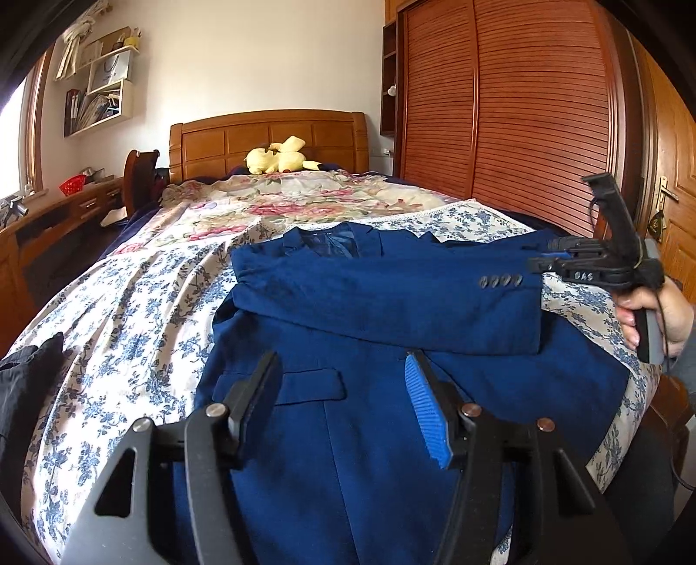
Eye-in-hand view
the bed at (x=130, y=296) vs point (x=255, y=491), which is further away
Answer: The bed at (x=130, y=296).
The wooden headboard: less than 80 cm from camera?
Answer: Nope.
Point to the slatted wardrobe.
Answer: (x=522, y=108)
